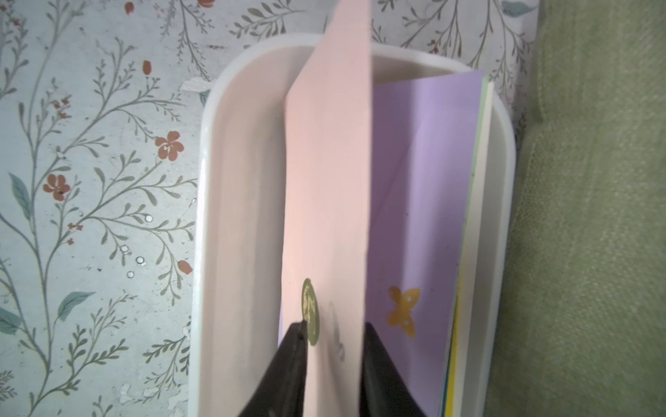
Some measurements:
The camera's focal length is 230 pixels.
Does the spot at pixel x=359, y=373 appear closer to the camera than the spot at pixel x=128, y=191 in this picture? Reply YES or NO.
YES.
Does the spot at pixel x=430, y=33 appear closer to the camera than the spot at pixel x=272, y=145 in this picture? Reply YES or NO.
NO.
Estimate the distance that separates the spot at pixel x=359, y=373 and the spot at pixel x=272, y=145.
My estimate is 12.5 cm.
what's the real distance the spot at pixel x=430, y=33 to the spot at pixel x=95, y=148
That's roughly 25.9 cm.
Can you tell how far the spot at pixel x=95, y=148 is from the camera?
Depth: 16.0 cm.
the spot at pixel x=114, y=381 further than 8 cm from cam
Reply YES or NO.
YES.
